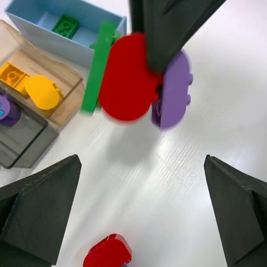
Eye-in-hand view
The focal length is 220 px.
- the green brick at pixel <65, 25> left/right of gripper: Left
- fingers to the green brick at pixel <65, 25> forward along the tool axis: 13in
